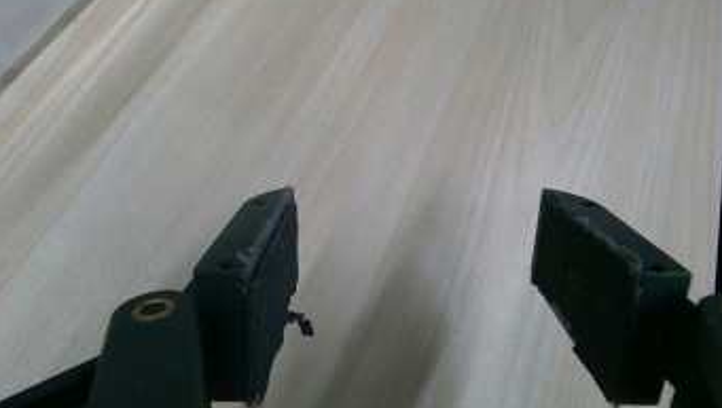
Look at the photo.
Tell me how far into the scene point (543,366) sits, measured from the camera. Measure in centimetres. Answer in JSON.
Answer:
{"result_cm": 13.0}
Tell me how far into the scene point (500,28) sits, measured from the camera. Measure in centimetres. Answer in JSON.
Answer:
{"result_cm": 17.3}
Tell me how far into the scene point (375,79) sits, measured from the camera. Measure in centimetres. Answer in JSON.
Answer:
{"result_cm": 15.5}
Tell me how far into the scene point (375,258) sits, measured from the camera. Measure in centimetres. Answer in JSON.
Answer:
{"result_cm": 13.3}
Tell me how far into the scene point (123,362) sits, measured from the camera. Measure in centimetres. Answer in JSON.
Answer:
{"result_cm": 5.5}
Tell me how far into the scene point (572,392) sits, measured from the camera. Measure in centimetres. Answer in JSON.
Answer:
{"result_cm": 12.9}
